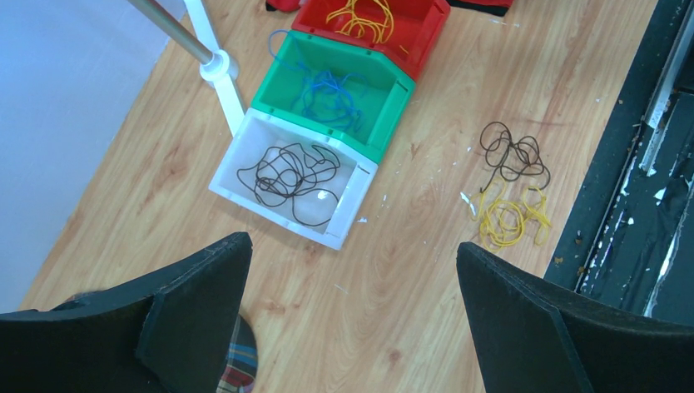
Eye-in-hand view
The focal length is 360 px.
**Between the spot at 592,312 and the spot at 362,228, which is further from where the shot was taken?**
spot at 362,228

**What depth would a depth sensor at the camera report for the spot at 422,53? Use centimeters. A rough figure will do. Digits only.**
48

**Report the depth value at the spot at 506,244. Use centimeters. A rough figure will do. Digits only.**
42

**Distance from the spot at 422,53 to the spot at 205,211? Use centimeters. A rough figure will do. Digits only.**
39

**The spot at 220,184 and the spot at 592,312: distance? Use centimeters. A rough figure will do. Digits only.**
45

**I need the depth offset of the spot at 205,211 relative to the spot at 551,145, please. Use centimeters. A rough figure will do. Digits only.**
11

